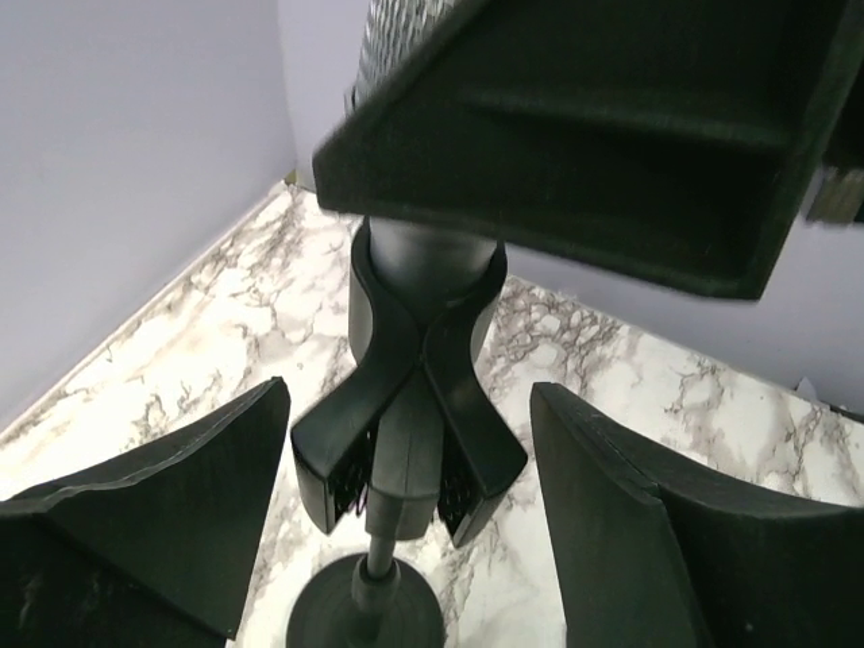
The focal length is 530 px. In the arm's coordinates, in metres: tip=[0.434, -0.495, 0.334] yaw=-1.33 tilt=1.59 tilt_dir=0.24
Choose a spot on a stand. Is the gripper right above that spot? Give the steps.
Stand: pixel (407, 442)
Spot straight below the gripper: (412, 397)
Gap right in the picture: about -0.002 m
Gap up in the picture: about -0.023 m
Picture right, in the arm's axes = (cos(yaw), sin(yaw)) = (cos(-1.33), sin(-1.33)) = (0.238, -0.971)
Picture up, in the arm's axes = (-sin(yaw), cos(yaw)) = (0.971, 0.238)
Move = gap right * picture right + gap up * picture up = -0.002 * (0.238, -0.971) + (-0.023) * (0.971, 0.238) = (-0.023, -0.004) m
New position = tip + move = (0.434, -0.495) + (-0.023, -0.004) = (0.411, -0.499) m
Distance to move = sqrt((-0.023)^2 + (-0.004)^2) = 0.023 m
Lined up (within 0.02 m)? 0.023 >= 0.02, so no
